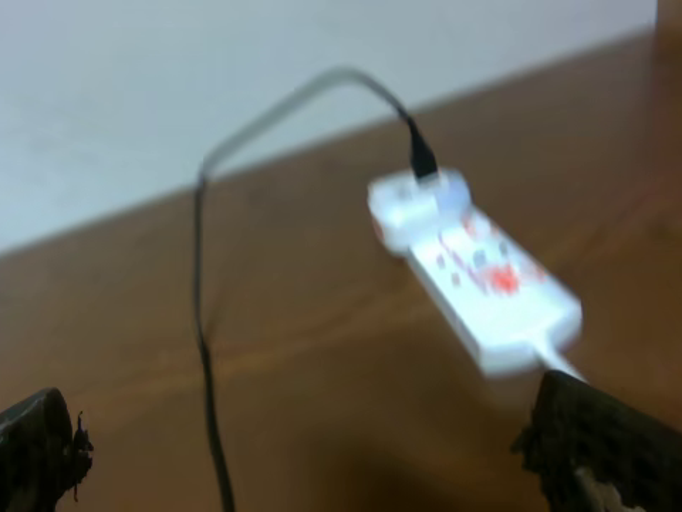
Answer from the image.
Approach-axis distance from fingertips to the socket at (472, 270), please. 193 mm
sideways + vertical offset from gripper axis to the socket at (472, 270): Right 116 mm / down 61 mm
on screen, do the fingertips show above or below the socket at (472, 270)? Below
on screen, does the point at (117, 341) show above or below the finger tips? Above
